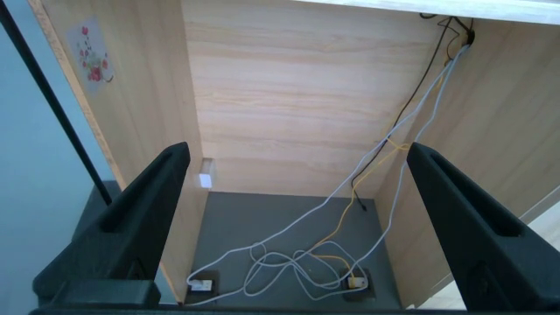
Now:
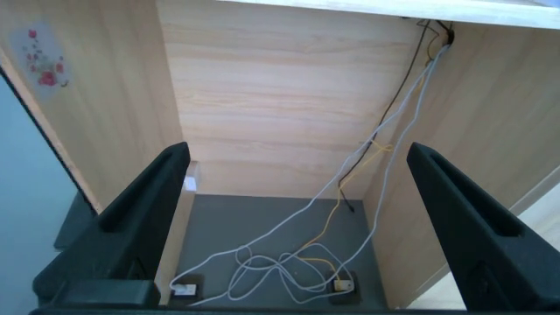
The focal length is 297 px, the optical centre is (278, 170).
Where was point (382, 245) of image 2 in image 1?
[396, 243]
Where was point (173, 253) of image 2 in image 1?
[190, 249]
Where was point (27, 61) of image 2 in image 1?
[80, 57]
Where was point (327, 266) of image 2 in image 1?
[341, 263]
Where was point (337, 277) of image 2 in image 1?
[351, 275]
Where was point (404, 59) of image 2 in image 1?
[423, 59]
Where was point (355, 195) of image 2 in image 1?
[367, 194]
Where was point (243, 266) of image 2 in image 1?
[258, 263]
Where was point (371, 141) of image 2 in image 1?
[387, 140]
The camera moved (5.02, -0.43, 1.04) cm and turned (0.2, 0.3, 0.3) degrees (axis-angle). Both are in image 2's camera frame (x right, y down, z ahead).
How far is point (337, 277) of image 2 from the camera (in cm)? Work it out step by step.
Same point in image 1: (351, 275)
Lens distortion: small
With the camera's turn undone = (351, 275) rotated by (-0.2, -0.3, -0.3) degrees = (350, 276)
Parallax in x = 350 − 337 = 13 px
Pixels from centre = 350 − 278 = 72 px
Depth = (focal length × move right − pixels from centre × move ahead) / parallax = (297 × 5.02 − 72 × 1.04) / 13 = (1490.94 − 74.88) / 13 = 1416.06 / 13 = 108.9 cm
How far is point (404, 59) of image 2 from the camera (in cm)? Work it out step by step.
Same point in image 1: (423, 59)
Lens distortion: small
With the camera's turn undone = (423, 59) rotated by (-0.2, -0.3, -0.3) degrees = (420, 60)
Parallax in x = 420 − 404 = 16 px
Pixels from centre = 420 − 278 = 142 px
Depth = (focal length × move right − pixels from centre × move ahead) / parallax = (297 × 5.02 − 142 × 1.04) / 16 = (1490.94 − 147.68) / 16 = 1343.26 / 16 = 84.0 cm
